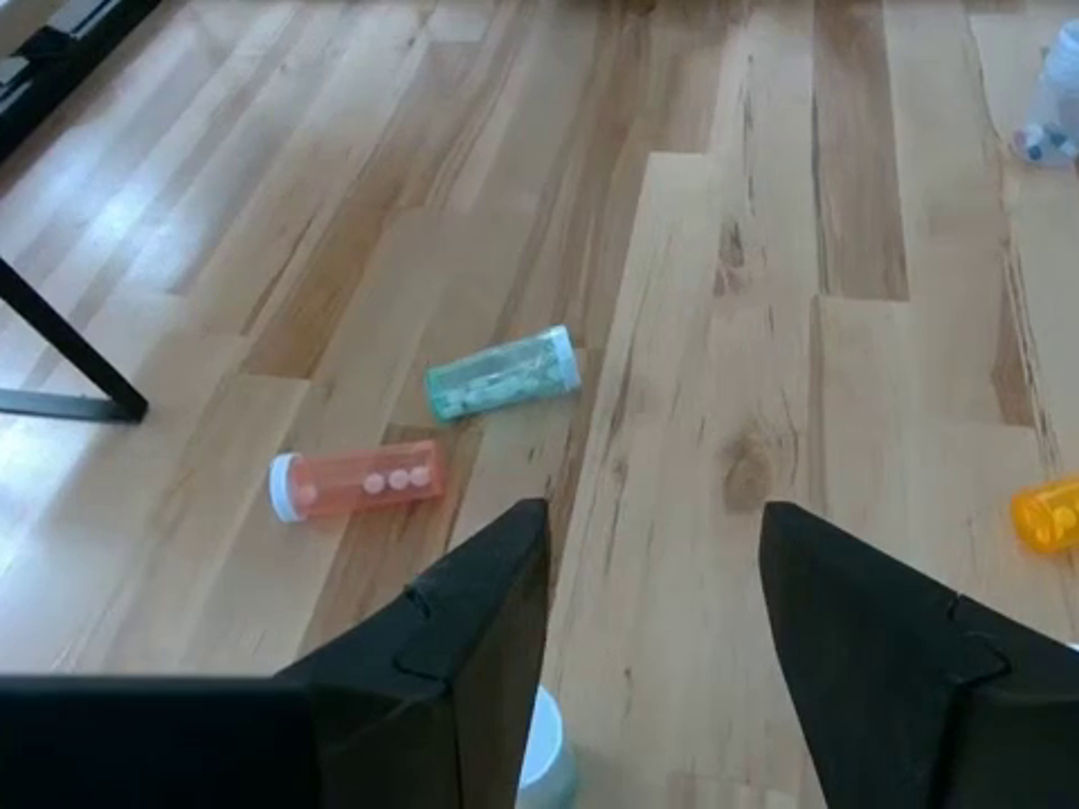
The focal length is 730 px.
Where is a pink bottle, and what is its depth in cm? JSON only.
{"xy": [358, 482], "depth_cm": 28.3}
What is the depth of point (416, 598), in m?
0.07
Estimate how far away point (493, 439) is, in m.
0.30
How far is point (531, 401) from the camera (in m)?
0.31
